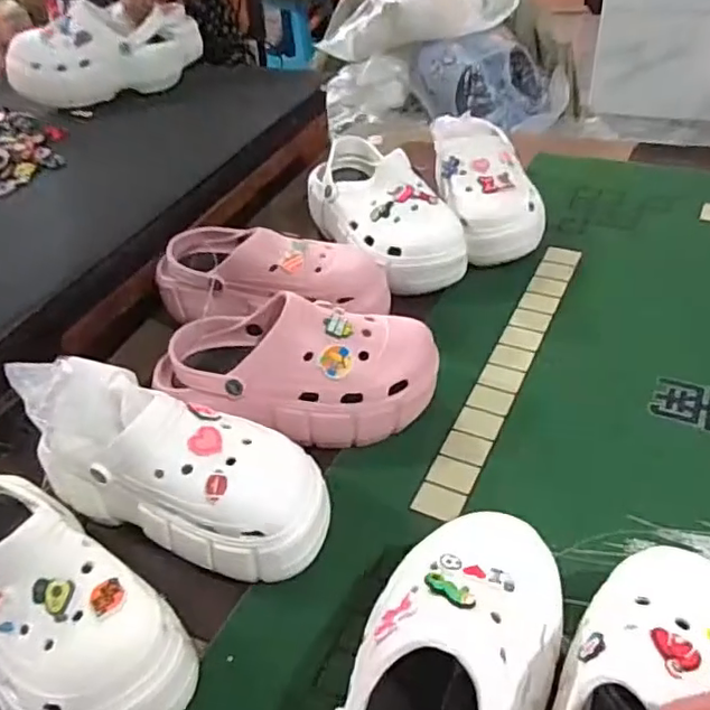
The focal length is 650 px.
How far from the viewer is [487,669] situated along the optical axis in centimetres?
33.1

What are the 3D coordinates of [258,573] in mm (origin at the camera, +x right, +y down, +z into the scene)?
(-71, 160, 472)

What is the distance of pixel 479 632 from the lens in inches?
13.66

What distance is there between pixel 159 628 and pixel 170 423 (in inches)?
5.69

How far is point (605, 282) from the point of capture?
72.3 cm

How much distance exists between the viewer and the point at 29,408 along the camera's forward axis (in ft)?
1.67

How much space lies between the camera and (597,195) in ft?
2.73

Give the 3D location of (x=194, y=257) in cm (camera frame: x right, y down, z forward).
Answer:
(-17.2, -10.5, 69.4)

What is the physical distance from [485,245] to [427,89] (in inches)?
25.75

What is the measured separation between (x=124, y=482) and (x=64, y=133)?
25.91 inches

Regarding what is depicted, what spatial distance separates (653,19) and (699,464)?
2.35m

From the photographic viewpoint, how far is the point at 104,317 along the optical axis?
0.71m

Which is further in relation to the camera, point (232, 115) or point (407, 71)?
point (407, 71)

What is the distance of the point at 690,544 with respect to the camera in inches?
18.30

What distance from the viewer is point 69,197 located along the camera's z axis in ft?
2.74

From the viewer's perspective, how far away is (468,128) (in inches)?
30.59

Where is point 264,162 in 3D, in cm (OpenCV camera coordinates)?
(-12.6, -26.8, 90.3)

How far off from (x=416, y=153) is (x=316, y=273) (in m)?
0.54

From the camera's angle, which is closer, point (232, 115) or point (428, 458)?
point (428, 458)

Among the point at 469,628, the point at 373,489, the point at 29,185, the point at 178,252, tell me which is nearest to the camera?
the point at 469,628

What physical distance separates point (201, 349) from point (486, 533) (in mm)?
323

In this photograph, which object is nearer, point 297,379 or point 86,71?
point 297,379

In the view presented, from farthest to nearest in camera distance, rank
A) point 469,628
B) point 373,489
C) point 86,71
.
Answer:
point 86,71 > point 373,489 > point 469,628
